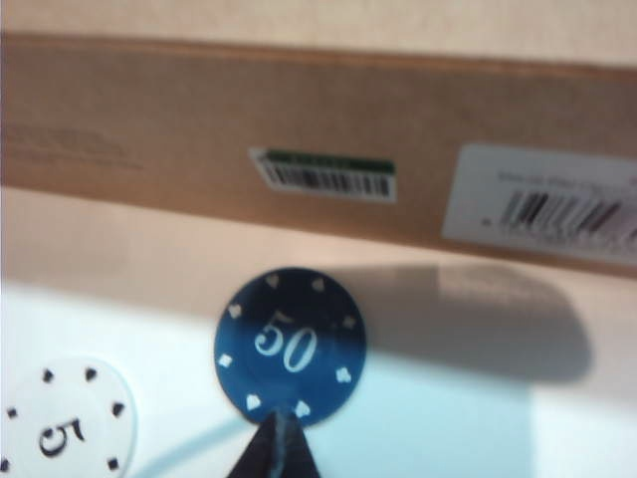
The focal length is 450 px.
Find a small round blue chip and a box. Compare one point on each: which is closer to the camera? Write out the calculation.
Small round blue chip: at (291, 331), depth ~ 11.4 cm
Box: at (140, 104), depth ~ 7.9 cm
Depths: 7.9 < 11.4
Closer to the camera: box
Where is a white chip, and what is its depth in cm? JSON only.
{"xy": [70, 418], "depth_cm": 11.5}
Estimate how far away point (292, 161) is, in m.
0.087
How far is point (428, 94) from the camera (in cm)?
6.1
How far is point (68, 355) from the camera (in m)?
0.122
